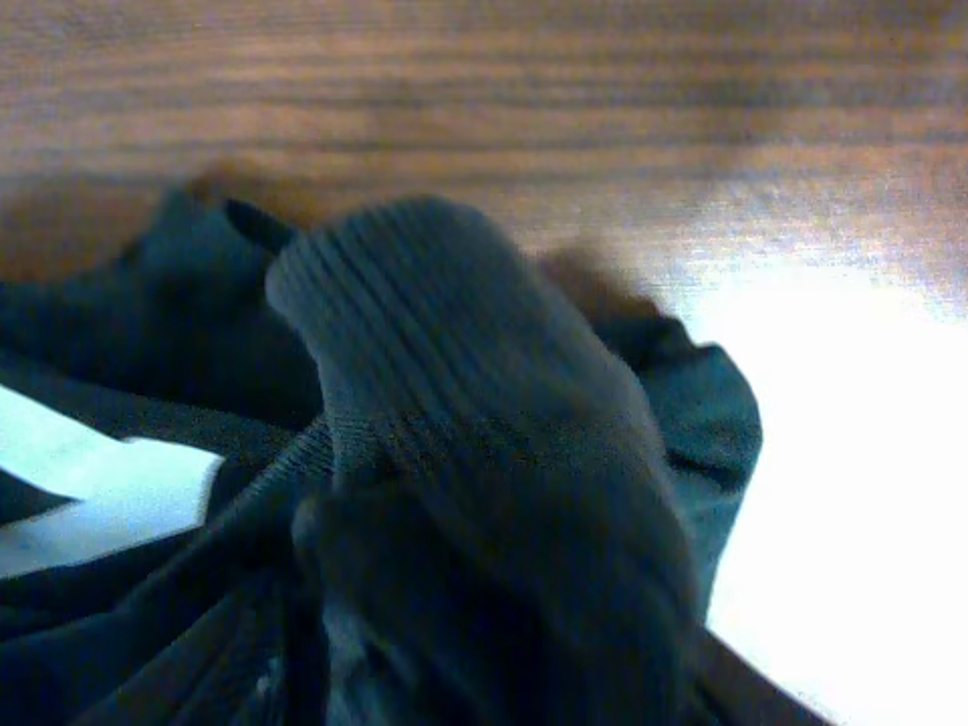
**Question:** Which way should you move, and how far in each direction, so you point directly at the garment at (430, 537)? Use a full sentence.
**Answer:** Getting the TCP in line with the garment takes 0.2cm to the left and 1.8cm up.

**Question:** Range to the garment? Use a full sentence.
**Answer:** Measured from the camera, the garment is 8.0cm away.

